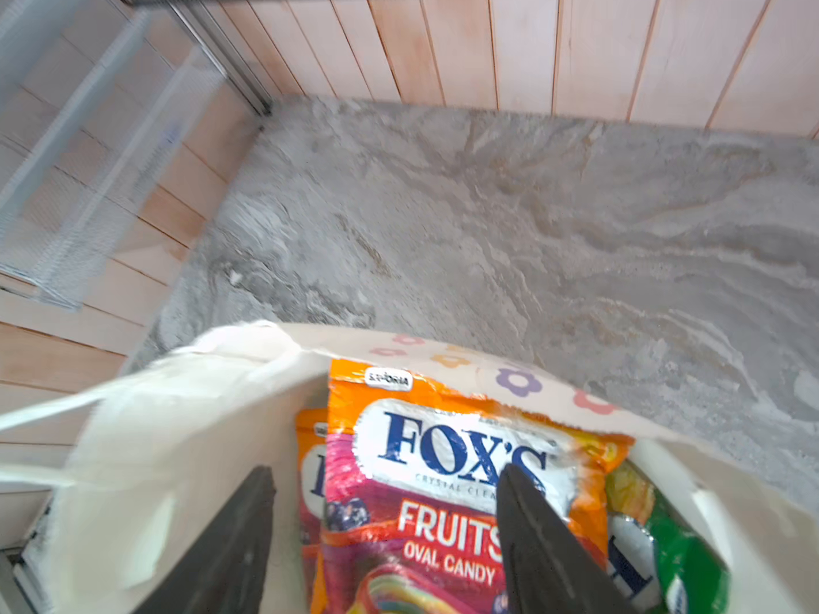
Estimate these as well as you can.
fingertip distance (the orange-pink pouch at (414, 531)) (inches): 3.2
